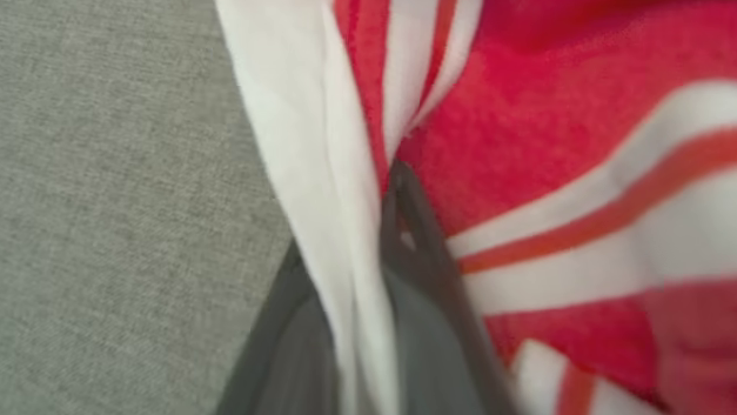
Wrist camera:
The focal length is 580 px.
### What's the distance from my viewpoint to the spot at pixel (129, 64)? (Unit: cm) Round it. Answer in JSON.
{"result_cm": 14}

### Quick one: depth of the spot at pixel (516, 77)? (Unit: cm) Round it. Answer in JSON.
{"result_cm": 10}

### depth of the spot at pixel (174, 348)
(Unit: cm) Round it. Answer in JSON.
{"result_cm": 12}

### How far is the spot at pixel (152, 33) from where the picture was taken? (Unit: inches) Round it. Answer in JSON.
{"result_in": 6}

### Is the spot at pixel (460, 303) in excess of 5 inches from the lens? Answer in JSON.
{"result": false}

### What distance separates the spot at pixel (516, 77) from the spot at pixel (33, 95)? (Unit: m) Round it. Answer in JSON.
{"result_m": 0.13}

